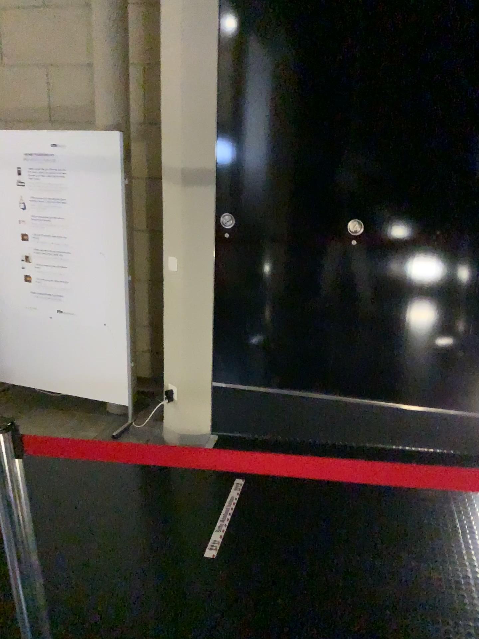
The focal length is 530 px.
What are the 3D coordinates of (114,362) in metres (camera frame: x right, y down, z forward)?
(-0.86, 0.34, 3.66)

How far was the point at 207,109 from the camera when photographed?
280 centimetres

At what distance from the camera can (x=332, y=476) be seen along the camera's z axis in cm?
109

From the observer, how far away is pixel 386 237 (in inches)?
108

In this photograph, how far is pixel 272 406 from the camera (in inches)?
121

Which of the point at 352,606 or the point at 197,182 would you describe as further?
the point at 197,182

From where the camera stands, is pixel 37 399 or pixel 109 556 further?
pixel 37 399

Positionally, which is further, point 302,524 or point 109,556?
point 302,524

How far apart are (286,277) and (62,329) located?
5.73ft

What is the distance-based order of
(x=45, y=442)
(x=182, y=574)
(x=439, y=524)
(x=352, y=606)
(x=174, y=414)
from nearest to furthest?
1. (x=45, y=442)
2. (x=352, y=606)
3. (x=182, y=574)
4. (x=439, y=524)
5. (x=174, y=414)

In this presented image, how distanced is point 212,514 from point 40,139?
2.56 metres

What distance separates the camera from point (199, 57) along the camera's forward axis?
2.76m

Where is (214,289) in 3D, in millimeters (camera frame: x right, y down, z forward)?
(-138, -132, 3039)

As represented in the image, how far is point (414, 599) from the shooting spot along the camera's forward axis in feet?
6.48

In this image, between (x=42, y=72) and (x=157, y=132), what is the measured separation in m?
1.52

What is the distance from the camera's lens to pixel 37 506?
2539 millimetres

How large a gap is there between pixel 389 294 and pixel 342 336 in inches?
13.5

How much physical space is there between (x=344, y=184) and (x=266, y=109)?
0.55 meters

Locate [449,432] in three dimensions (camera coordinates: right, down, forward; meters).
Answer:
(1.14, 0.65, 2.87)

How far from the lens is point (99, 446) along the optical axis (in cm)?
117

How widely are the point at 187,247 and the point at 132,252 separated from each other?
731 mm

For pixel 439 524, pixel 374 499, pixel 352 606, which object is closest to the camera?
pixel 352 606

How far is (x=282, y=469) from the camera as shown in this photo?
1120 millimetres
